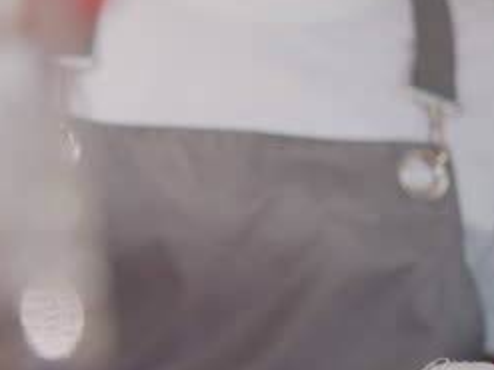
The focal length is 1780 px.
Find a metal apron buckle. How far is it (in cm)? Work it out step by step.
Location: (431, 157)
Edges: (423, 199), (437, 97)
Apparent size = √((437 − 423)² + (199 − 97)²) = 103 px
Physical size ≈ 6.8 cm
Distance = focal length × physical size / apparent size = 1780 × 6.8 / 103 = 117.5 cm
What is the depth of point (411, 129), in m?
1.184
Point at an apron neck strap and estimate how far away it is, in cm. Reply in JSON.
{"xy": [431, 27], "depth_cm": 121.8}
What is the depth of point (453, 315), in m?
1.186
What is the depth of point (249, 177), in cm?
113.7
